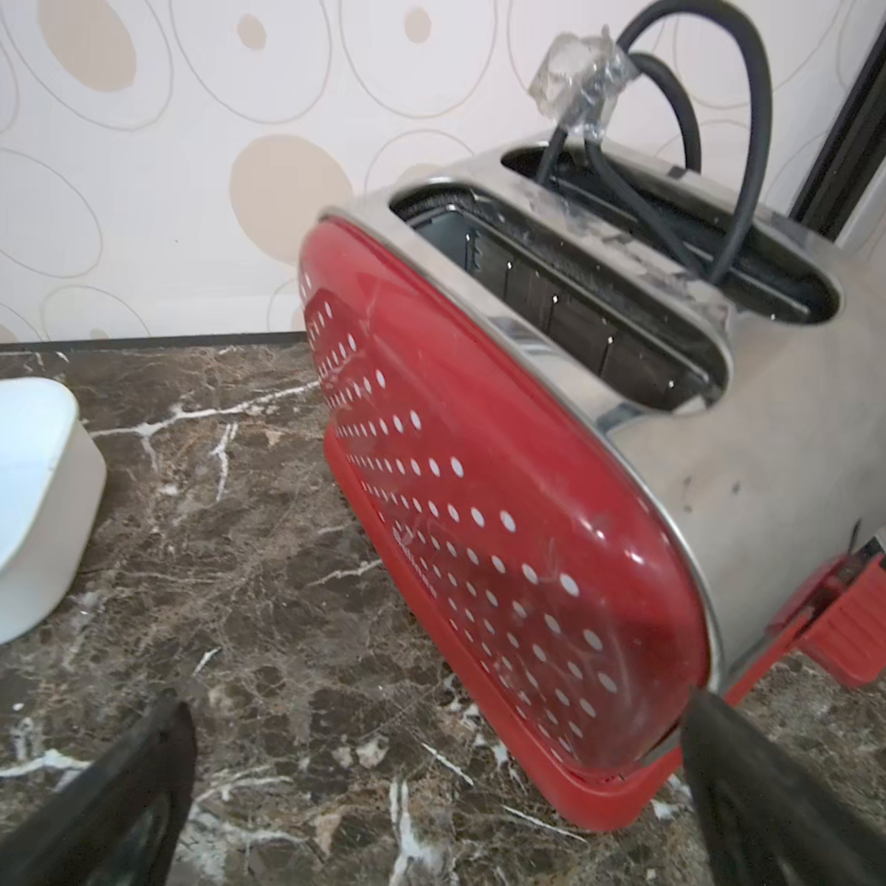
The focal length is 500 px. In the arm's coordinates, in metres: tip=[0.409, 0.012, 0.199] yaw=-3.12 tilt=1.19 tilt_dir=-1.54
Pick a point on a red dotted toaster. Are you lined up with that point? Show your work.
Red dotted toaster: at (624, 450)
Spot straight below the gripper: (452, 838)
Error right in the picture: about 0.047 m
Error up in the picture: about 0.057 m
Picture right, in the arm's axes = (cos(yaw), sin(yaw)) = (cos(-3.12), sin(-3.12)) = (-1.000, -0.022)
Picture up, in the arm's axes = (-sin(yaw), cos(yaw)) = (0.022, -1.000)
Move = error right * picture right + error up * picture up = 0.047 * (-1.000, -0.022) + 0.057 * (0.022, -1.000) = (-0.046, -0.058) m
Target = tip + move = (0.409, 0.012) + (-0.046, -0.058) = (0.363, -0.046) m
Length of the move = sqrt((-0.046)^2 + (-0.058)^2) = 0.074 m
Lined up (within 0.02 m)? 0.074 >= 0.02, so no
